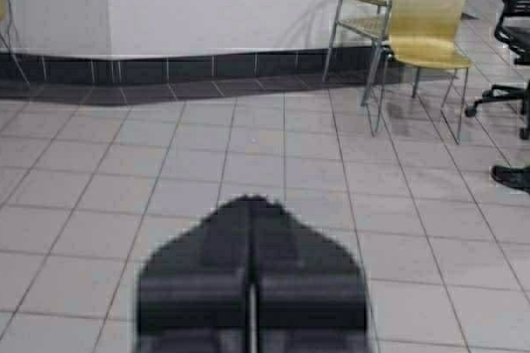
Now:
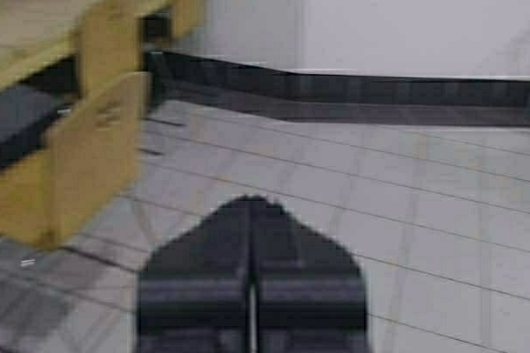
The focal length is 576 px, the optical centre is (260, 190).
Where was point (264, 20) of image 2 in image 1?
[66, 10]
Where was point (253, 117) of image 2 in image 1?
[69, 106]
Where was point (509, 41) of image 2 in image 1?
[298, 14]
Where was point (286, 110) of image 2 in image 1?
[102, 97]
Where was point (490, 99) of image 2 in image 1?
[290, 68]
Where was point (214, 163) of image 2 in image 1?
[32, 153]
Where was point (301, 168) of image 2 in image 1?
[120, 148]
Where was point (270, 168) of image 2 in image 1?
[89, 151]
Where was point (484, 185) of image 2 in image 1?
[287, 142]
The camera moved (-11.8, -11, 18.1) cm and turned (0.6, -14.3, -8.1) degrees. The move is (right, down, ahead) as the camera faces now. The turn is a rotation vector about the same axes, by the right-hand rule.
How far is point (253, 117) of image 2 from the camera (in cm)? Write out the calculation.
Same point in image 1: (69, 106)
Lens distortion: small
Corrected for the turn = (69, 106) rotated by (-0.6, 14.3, 8.1) degrees = (231, 101)
Parallax in x = 231 − 253 = -22 px
Pixels from centre = 231 − 260 = -29 px
Depth = (focal length × move right − pixels from centre × move ahead) / parallax = (576 × (-11.8) − (-29) × 18.1) / (-22) = (-6796.8 − (-524.9)) / (-22) = -6271.9 / (-22) = 285.1 cm
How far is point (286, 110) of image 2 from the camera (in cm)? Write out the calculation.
Same point in image 1: (102, 97)
Lens distortion: small
Corrected for the turn = (102, 97) rotated by (-0.6, 14.3, 8.1) degrees = (263, 96)
Parallax in x = 263 − 286 = -23 px
Pixels from centre = 263 − 260 = 3 px
Depth = (focal length × move right − pixels from centre × move ahead) / parallax = (576 × (-11.8) − 3 × 18.1) / (-23) = (-6796.8 − 54.3) / (-23) = -6851.1 / (-23) = 297.9 cm
